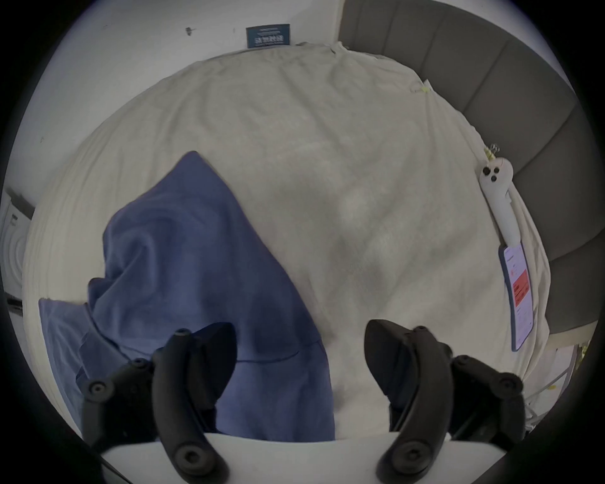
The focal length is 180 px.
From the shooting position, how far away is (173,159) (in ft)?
0.527

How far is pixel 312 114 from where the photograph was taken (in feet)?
0.602

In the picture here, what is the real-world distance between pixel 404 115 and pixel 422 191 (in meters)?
0.147

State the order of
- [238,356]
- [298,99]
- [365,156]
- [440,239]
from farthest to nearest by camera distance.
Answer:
[298,99] → [365,156] → [440,239] → [238,356]

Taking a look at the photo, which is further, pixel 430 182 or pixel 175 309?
pixel 430 182

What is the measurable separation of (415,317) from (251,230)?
145mm

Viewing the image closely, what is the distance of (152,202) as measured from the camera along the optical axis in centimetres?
13.4

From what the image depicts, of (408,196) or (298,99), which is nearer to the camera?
(408,196)

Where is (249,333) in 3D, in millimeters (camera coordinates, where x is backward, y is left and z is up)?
(-110, 37, -62)

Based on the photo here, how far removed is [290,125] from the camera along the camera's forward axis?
6.89 inches

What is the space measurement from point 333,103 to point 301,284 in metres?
0.234

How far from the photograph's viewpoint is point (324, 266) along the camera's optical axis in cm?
12.7

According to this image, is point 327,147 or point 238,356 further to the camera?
point 327,147

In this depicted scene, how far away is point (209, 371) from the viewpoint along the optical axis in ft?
0.208

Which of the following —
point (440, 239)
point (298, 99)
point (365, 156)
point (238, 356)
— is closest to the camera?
point (238, 356)

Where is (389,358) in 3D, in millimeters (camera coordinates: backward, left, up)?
(-73, -45, -61)

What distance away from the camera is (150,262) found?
11.9cm

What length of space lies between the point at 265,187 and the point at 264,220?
0.032 meters

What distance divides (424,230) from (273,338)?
0.153 m

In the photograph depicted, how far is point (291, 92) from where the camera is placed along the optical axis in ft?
0.670

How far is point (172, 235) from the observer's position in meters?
0.132

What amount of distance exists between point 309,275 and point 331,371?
0.236ft

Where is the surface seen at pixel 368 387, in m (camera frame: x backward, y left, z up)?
(-0.100, -0.049, -0.108)
